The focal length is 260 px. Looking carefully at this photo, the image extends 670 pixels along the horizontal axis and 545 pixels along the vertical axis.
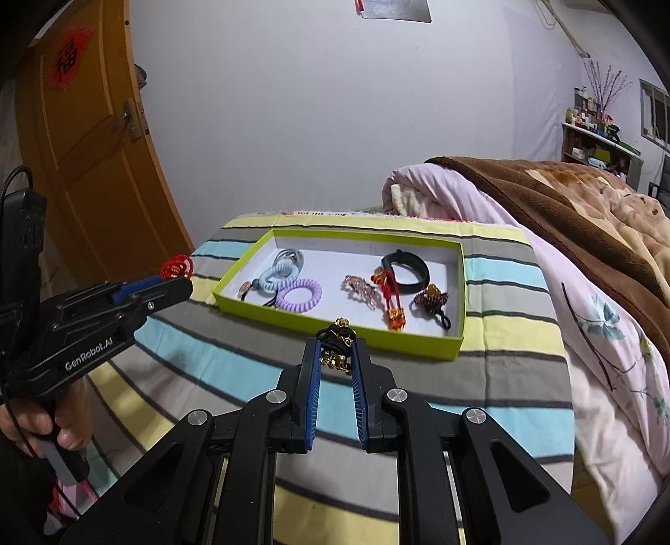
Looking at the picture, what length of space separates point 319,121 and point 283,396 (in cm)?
130.8

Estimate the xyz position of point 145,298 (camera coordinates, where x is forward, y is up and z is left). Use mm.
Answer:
(137, -11, 124)

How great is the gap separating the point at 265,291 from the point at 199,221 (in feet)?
4.05

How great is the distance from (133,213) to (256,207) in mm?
664

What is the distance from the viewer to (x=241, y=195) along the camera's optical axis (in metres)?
1.26

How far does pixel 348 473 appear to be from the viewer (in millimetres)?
154

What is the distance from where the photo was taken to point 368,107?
1.08m

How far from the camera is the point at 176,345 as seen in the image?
276 mm

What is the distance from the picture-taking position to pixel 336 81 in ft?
3.19

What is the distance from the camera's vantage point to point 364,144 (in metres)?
1.20

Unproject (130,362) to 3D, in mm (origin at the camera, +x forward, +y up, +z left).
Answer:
(259, -111, 277)

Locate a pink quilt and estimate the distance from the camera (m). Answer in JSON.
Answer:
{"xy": [452, 197], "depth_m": 0.518}

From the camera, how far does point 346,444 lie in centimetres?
17.3

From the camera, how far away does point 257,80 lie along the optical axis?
902mm

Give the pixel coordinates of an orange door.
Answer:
(92, 159)

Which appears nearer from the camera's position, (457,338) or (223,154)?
(457,338)

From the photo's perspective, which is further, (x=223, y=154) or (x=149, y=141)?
(x=223, y=154)

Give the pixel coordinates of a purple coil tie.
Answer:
(300, 296)

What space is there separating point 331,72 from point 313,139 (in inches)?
14.62

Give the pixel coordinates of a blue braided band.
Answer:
(279, 275)

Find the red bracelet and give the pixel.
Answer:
[178,266]

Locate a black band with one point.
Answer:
(406,268)

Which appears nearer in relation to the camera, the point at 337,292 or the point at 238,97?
the point at 337,292
